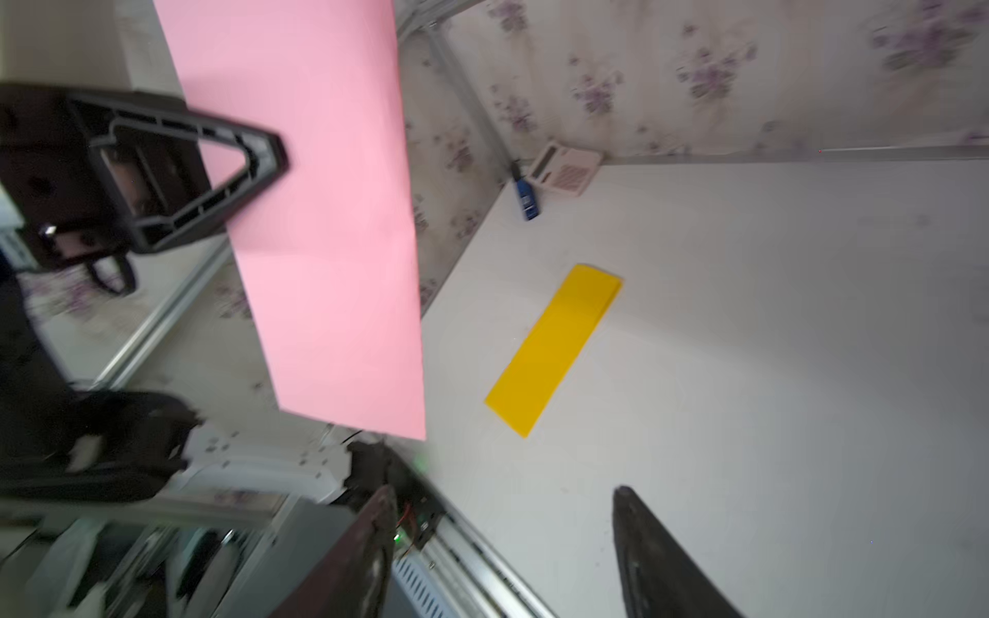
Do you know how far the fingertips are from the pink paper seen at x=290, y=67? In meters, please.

Around 0.184 m

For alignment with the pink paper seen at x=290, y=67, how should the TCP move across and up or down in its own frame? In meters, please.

Left 0.093 m, then up 0.108 m

